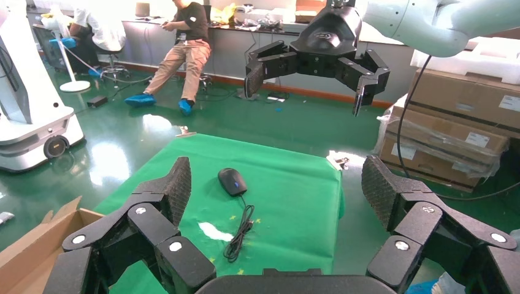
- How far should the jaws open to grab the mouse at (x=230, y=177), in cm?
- 5.7 centimetres
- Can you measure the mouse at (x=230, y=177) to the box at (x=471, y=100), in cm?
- Best guess: 161.2 centimetres.
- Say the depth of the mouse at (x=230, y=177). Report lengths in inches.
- It's 29.0 inches away.
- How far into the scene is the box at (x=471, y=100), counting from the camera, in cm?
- Approximately 156.4 centimetres.
